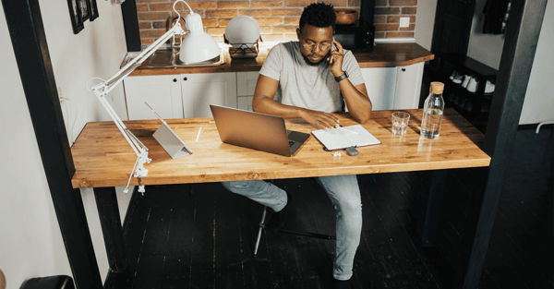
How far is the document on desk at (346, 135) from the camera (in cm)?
188.3
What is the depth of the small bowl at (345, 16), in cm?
331.8
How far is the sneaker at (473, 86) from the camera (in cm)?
404.7
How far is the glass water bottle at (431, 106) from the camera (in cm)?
187.6
